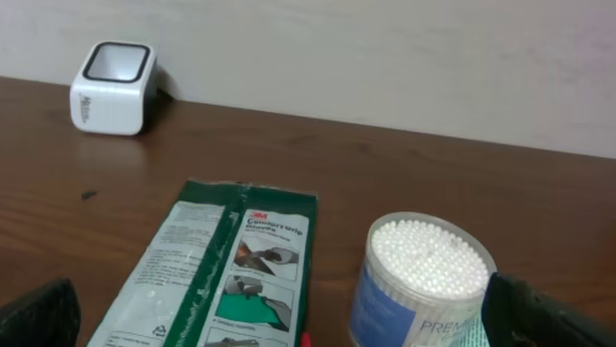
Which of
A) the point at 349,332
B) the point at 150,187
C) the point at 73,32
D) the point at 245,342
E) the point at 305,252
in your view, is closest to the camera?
the point at 245,342

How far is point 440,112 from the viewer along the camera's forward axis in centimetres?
61.5

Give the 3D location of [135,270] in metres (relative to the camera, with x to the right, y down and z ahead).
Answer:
(-0.131, 0.073, 0.294)

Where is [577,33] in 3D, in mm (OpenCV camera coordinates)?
(357, -186, 555)

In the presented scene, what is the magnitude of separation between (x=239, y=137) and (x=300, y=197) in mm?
161

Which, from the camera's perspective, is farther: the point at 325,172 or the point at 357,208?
the point at 325,172

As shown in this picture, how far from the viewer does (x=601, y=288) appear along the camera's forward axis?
0.384 meters

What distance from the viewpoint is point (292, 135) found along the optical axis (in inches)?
21.89

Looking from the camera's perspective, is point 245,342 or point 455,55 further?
point 455,55

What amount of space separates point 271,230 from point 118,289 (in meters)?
0.132

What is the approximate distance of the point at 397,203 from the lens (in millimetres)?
453

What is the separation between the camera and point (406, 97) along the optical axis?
0.604m

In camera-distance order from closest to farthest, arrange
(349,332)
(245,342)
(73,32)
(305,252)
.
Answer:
(245,342) < (349,332) < (305,252) < (73,32)

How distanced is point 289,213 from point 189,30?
33.5 centimetres

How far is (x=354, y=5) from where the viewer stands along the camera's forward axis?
53.8 cm

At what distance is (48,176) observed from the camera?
0.394 metres

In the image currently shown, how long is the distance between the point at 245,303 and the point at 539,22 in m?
0.611

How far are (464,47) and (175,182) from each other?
1.403ft

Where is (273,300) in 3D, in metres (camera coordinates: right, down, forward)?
(-0.025, 0.091, 0.286)

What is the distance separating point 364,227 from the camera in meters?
0.406

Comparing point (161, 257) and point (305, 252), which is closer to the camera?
point (161, 257)

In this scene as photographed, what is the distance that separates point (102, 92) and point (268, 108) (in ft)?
0.797

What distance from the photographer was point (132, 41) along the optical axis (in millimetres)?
563
